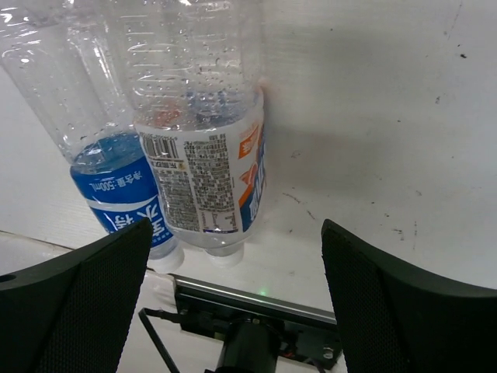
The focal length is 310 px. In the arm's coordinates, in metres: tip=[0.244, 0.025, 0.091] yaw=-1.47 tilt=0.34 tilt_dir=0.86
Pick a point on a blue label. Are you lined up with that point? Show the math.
Blue label: pixel (121, 196)
Going straight down, the gripper lands at: (251, 188)
Gap right in the image ≈ -0.083 m
Gap up in the image ≈ -0.016 m
Image right, in the arm's axes = (cos(yaw), sin(yaw)) = (cos(-1.47), sin(-1.47)) = (0.101, -0.995)
Image up, in the arm's axes = (-sin(yaw), cos(yaw)) = (0.995, 0.101)
Move = gap right × image right + gap up × image up = -0.083 × (0.101, -0.995) + (-0.016) × (0.995, 0.101) = (-0.024, 0.081) m
Target = tip + move = (0.244, 0.025) + (-0.024, 0.081) = (0.220, 0.106) m
Distance to move = √((-0.024)² + 0.081²) = 0.084 m
Lined up (within 0.02 m)? 0.084 ≥ 0.02, so no
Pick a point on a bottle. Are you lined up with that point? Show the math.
Bottle: pixel (187, 54)
Going straight down, the gripper lands at: (251, 188)
Gap right in the image ≈ -0.053 m
Gap up in the image ≈ 0.059 m
Image right, in the arm's axes = (cos(yaw), sin(yaw)) = (cos(-1.47), sin(-1.47)) = (0.101, -0.995)
Image up, in the arm's axes = (-sin(yaw), cos(yaw)) = (0.995, 0.101)
Move = gap right × image right + gap up × image up = -0.053 × (0.101, -0.995) + 0.059 × (0.995, 0.101) = (0.053, 0.059) m
Target = tip + move = (0.244, 0.025) + (0.053, 0.059) = (0.297, 0.084) m
Distance to move = √(0.053² + 0.059²) = 0.079 m
Lined up (within 0.02 m)? 0.079 ≥ 0.02, so no
